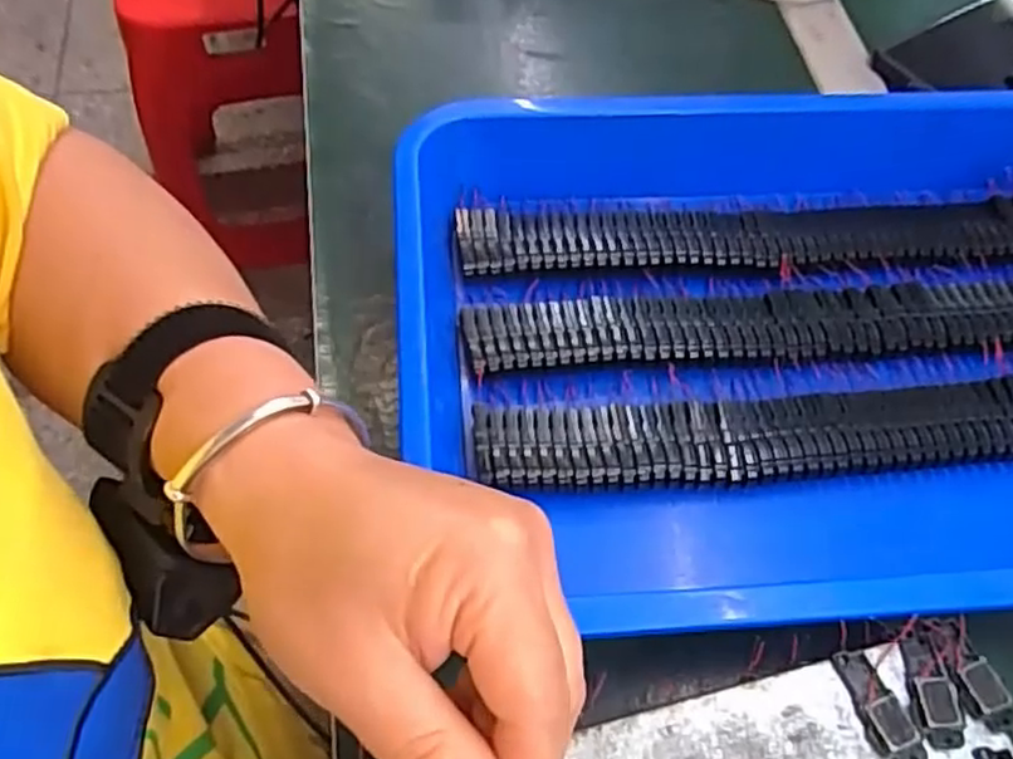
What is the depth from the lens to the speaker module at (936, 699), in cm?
28.3
